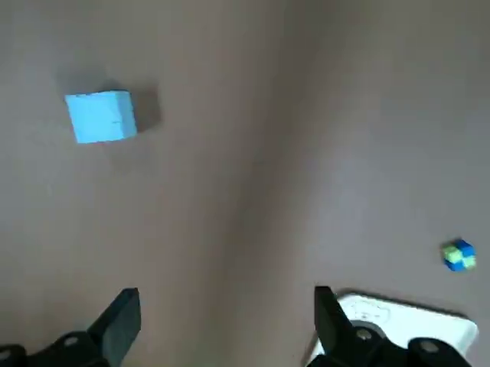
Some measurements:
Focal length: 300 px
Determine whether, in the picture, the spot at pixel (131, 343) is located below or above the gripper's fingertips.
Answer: The spot at pixel (131, 343) appears below the gripper's fingertips in the picture.
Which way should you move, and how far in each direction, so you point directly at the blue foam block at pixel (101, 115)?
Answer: 17.4 centimetres to the left and 11.6 centimetres up.
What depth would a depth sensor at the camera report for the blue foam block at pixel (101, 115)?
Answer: Somewhere near 37.0 centimetres.
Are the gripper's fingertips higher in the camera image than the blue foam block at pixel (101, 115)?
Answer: No.
